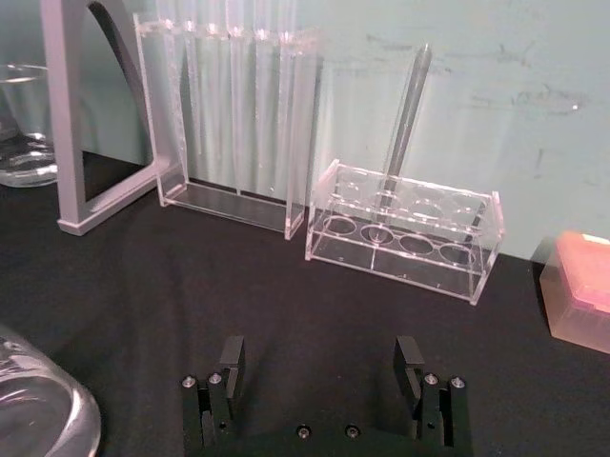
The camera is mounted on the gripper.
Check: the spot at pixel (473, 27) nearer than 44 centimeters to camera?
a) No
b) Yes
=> b)
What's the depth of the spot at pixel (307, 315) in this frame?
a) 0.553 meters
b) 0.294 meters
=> b)
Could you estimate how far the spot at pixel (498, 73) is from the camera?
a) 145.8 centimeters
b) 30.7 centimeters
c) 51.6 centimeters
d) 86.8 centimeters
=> b)
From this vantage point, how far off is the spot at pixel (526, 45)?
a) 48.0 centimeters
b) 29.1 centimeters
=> b)
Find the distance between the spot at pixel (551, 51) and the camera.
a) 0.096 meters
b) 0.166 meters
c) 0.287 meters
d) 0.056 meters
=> c)
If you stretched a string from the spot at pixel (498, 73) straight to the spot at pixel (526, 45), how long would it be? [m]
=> 0.027 meters
